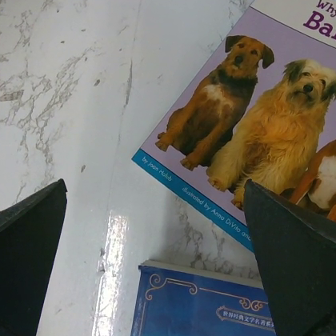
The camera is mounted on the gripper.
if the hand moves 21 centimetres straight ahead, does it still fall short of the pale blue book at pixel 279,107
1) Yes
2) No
2) No
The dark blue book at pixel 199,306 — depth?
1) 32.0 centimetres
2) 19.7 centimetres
2) 19.7 centimetres
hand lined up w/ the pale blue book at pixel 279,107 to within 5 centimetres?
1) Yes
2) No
2) No
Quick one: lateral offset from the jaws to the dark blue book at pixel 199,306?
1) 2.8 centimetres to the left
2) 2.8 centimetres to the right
2) 2.8 centimetres to the right
